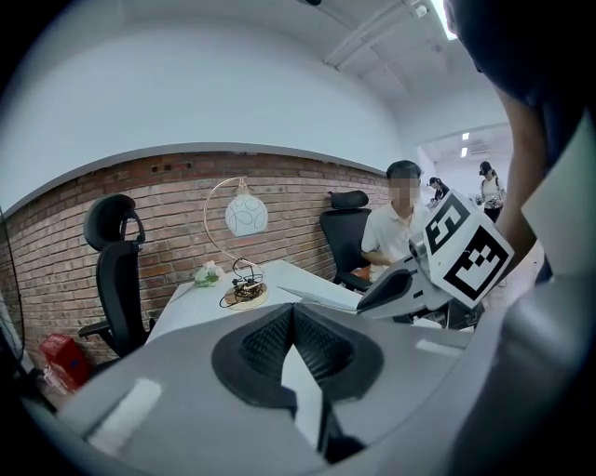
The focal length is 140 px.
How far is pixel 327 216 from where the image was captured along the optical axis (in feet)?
3.182

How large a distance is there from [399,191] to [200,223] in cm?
108.2

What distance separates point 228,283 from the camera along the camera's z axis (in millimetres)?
601

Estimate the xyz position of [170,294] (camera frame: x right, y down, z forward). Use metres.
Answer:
(-0.660, 0.314, 0.583)

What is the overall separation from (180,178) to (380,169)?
1821mm

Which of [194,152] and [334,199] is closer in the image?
[194,152]

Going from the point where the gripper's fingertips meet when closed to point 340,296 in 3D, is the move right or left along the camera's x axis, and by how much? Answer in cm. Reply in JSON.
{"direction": "right", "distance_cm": 13.6}

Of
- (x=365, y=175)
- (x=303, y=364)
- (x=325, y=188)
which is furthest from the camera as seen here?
(x=365, y=175)

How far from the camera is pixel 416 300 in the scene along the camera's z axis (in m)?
0.115

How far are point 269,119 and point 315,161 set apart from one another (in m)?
0.479

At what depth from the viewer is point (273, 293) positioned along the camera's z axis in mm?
470

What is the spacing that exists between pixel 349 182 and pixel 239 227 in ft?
4.009

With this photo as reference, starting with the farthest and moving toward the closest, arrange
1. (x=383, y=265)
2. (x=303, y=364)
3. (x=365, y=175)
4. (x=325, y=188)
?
(x=365, y=175), (x=325, y=188), (x=383, y=265), (x=303, y=364)

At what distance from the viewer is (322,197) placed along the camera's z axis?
1.085 m

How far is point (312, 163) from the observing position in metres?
1.030

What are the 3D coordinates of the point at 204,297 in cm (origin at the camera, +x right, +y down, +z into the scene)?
(-34.4, 23.9, 46.4)

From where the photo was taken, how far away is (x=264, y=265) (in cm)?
80.7

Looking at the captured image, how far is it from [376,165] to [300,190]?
40.98 inches

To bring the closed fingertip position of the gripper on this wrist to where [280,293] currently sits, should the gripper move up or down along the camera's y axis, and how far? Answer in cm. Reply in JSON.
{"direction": "down", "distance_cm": 14.4}

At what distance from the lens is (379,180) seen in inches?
62.72

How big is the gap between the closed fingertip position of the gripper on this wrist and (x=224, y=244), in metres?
0.741

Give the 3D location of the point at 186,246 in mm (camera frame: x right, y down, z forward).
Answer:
(-561, 56, 636)

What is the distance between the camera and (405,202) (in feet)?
2.112

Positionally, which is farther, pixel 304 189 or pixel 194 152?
pixel 304 189

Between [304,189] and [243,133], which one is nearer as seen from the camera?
[243,133]

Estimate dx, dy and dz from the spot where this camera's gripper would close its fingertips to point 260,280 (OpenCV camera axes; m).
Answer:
(-0.156, 0.143, 0.489)

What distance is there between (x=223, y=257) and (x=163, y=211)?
0.413 meters
